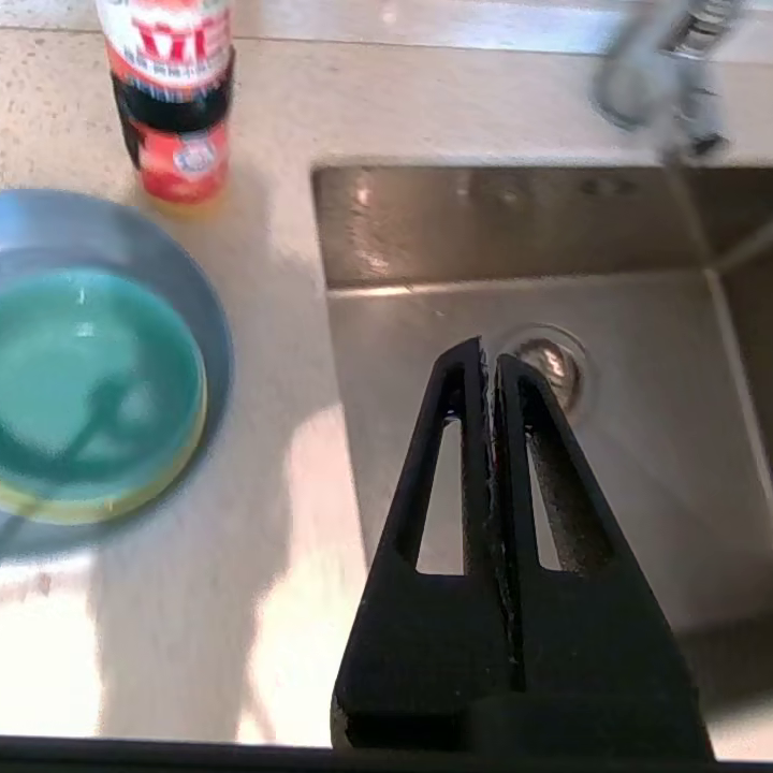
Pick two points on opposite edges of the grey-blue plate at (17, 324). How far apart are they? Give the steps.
True size ≈ 19.8 cm
Edge pixels: (17, 190), (17, 557)
Size in the image = 557 - 190 = 367 px
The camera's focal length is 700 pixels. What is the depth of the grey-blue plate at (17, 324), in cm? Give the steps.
Depth = focal length · true size / size in the image = 700 · 19.8 / 367 = 37.8 cm
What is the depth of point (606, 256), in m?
0.727
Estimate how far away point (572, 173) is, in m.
0.562
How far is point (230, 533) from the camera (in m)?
0.395
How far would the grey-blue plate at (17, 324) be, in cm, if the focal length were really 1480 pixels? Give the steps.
Depth = focal length · true size / size in the image = 1480 · 19.8 / 367 = 79.8 cm
